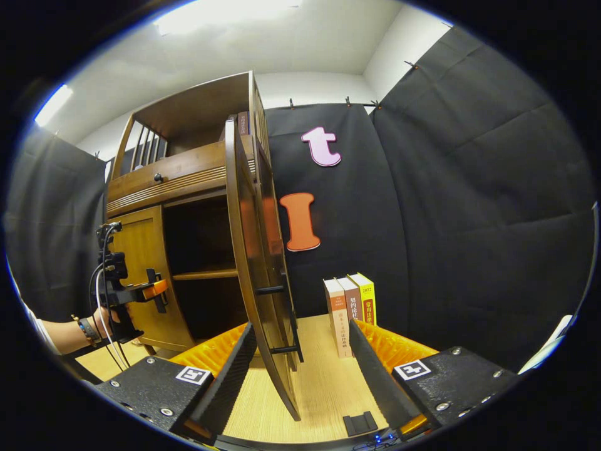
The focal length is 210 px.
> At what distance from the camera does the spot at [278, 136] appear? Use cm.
101.6cm.
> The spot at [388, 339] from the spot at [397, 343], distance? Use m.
0.008m.
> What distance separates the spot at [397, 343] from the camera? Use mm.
91mm.
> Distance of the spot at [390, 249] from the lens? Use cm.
93.1cm.
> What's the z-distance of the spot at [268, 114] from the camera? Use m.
1.045m.
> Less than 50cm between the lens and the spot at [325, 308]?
No.
